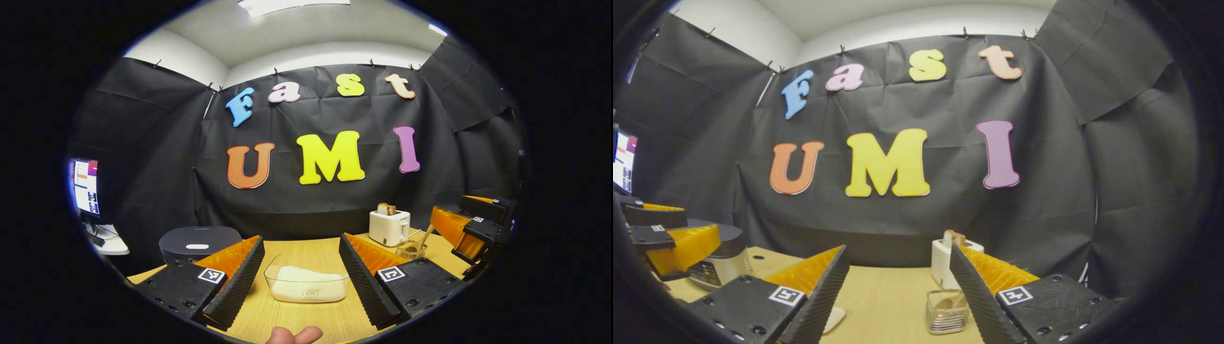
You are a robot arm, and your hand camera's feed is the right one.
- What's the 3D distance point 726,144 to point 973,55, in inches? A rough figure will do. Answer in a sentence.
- Going straight from point 726,144 to point 973,55 covers 60 in.
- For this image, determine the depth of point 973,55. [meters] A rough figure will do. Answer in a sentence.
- The z-distance from the camera to point 973,55 is 0.95 m.
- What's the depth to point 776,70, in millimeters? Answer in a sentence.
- The z-distance from the camera to point 776,70 is 1114 mm.
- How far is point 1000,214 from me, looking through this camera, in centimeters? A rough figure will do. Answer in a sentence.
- Measured from the camera, point 1000,214 is 75 cm away.
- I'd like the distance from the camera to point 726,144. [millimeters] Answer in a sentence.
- Point 726,144 has a depth from the camera of 763 mm.
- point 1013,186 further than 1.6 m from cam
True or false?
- False.
